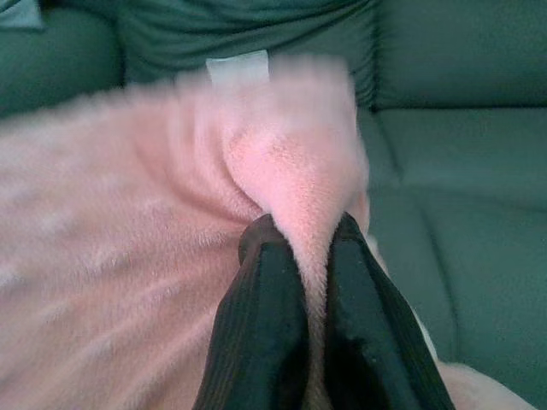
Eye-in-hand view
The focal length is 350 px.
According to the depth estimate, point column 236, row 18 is 60.4 centimetres from the camera.
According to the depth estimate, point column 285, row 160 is 8.5 centimetres from the camera.
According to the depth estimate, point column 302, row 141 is 9.0 centimetres from the camera.
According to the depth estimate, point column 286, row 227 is 7.3 centimetres from the camera.
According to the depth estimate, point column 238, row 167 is 10.1 centimetres from the camera.
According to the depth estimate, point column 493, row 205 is 40.9 centimetres from the camera.
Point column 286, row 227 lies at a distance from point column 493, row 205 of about 42.3 centimetres.
